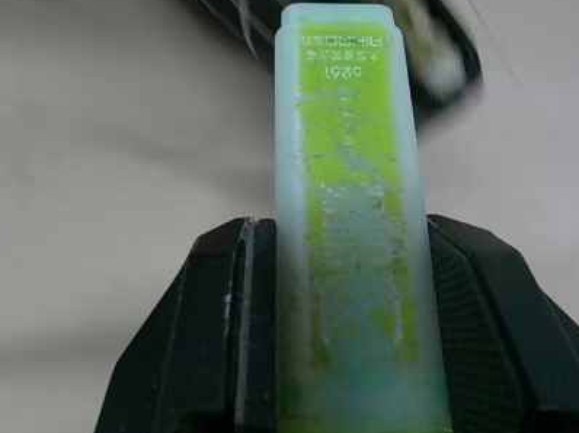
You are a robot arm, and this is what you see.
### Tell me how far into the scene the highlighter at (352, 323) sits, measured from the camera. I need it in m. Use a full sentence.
From the look of it, the highlighter at (352, 323) is 0.082 meters from the camera.

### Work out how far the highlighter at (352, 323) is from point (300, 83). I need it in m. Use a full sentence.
distance from the highlighter at (352, 323) to point (300, 83) is roughly 0.044 meters

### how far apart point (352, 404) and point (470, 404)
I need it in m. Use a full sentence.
The segment joining point (352, 404) and point (470, 404) has a length of 0.015 meters.

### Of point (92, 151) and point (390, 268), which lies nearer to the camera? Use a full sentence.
Measured from the camera, the closer of point (92, 151) and point (390, 268) is point (390, 268).

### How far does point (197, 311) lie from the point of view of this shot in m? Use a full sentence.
Along the camera's viewing axis, point (197, 311) is 0.071 meters out.

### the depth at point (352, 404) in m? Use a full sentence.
The camera depth at point (352, 404) is 0.078 meters.

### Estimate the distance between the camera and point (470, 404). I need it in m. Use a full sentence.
The distance between the lens and point (470, 404) is 0.072 meters.

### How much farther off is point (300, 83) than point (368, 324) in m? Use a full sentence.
Point (300, 83) is more remote from the camera than point (368, 324) by 0.020 meters.

